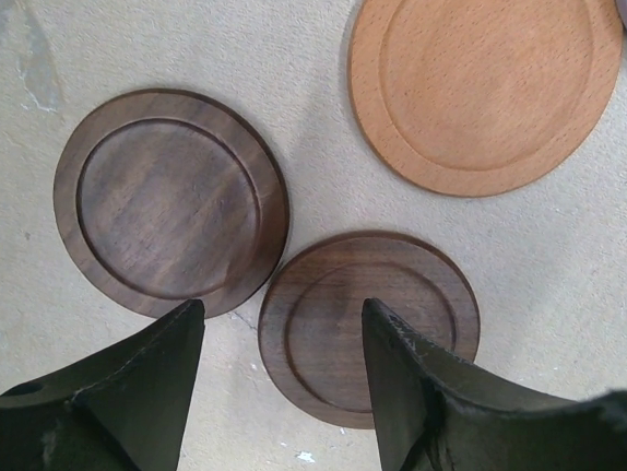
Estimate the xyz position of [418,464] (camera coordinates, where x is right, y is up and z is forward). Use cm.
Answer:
(2.0, -4.3, 7.8)

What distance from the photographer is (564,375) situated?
18.3 cm

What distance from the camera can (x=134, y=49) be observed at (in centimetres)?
14.9

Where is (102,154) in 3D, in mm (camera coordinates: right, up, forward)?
(-78, 30, 155)

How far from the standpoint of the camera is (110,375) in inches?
3.17

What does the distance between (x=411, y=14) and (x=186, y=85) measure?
0.266ft

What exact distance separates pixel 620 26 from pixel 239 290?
0.16 m

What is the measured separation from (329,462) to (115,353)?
0.466 ft

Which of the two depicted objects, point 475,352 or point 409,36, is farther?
point 475,352

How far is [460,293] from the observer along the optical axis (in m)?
0.17

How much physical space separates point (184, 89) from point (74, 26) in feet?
0.14

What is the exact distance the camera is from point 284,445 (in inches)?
7.72

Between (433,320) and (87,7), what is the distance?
0.564 ft

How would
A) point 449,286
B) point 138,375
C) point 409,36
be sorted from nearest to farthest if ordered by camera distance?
point 138,375 < point 409,36 < point 449,286

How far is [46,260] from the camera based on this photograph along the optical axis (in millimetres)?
172

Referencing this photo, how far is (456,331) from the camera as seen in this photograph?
17.2 cm

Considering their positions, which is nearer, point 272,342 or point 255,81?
point 255,81

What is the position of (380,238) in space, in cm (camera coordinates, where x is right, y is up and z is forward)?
(2.5, -0.1, 16.1)

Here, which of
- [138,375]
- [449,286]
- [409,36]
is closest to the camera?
[138,375]

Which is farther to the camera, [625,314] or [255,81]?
[625,314]

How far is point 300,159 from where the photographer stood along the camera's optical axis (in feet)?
0.52

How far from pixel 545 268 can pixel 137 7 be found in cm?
18.1

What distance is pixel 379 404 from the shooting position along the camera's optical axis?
0.12 m
